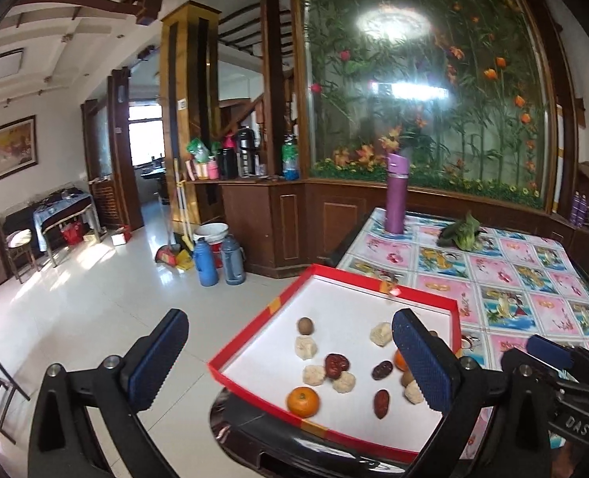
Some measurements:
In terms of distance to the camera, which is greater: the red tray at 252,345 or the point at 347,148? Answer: The point at 347,148 is farther.
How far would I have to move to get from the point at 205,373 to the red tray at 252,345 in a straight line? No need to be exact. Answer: Around 1.0 m, point to point.
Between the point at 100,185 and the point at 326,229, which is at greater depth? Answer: It would be the point at 100,185.
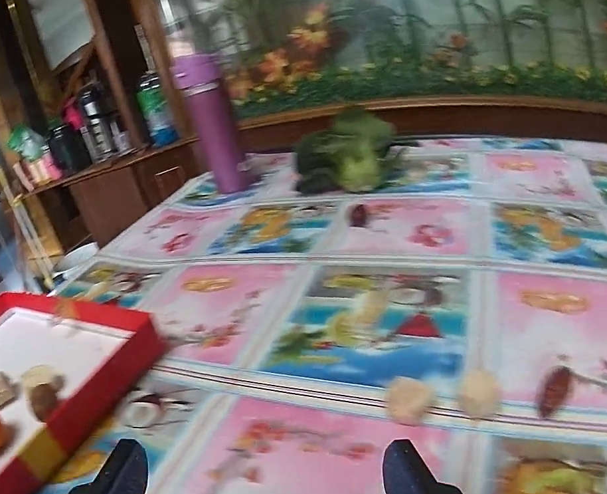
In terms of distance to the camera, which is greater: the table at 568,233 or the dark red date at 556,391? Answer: The table is farther.
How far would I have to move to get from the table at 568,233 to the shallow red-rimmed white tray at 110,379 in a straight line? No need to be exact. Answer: Around 0.4 m, point to point.
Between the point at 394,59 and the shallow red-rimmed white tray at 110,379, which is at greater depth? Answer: It would be the point at 394,59.
